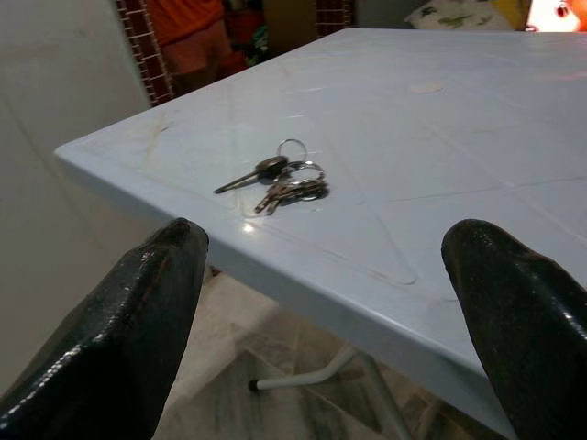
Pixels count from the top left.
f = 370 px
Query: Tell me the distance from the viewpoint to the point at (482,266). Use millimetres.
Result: The depth is 83 millimeters.
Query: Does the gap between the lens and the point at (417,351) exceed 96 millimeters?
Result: Yes
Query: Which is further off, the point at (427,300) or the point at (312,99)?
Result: It would be the point at (312,99).
